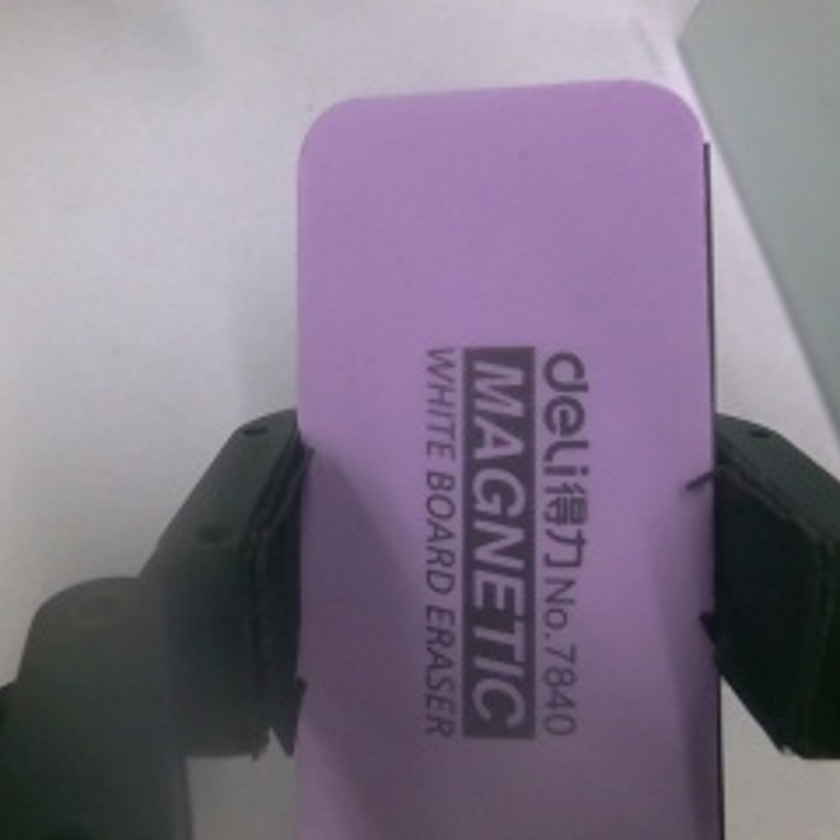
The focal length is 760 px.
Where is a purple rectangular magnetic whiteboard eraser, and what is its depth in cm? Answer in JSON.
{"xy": [509, 708], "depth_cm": 7.9}
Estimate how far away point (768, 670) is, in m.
0.074
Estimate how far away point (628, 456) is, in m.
0.079
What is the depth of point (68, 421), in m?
0.163
